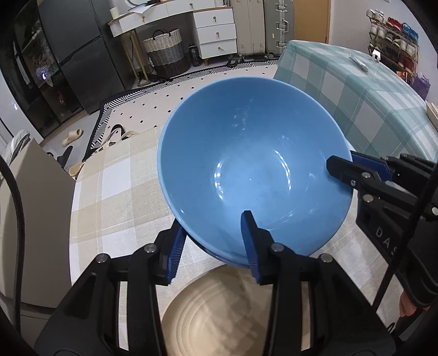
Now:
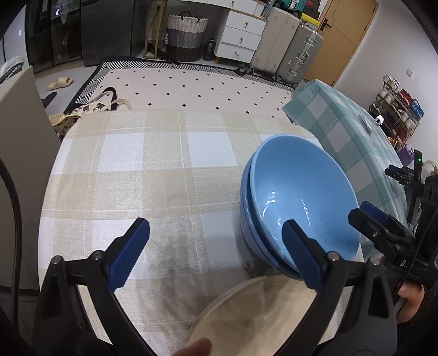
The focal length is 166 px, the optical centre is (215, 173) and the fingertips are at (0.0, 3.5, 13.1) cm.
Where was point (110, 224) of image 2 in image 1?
[113, 236]
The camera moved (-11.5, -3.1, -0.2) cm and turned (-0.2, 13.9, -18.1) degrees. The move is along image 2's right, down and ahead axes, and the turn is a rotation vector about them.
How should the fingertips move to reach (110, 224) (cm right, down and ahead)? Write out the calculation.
Match in image 1: (113, 236)
Lens distortion: too large to triangulate
Depth ≈ 19.4 cm
Right of the camera ≈ -14.9 cm
Down from the camera ≈ 7.2 cm
Offset = (right, down, depth) − fingertips = (-14.9, 7.2, 19.4) − (0.0, 3.5, 13.1) = (-14.9, 3.7, 6.3) cm
Would closing now pinch that exact spot? no
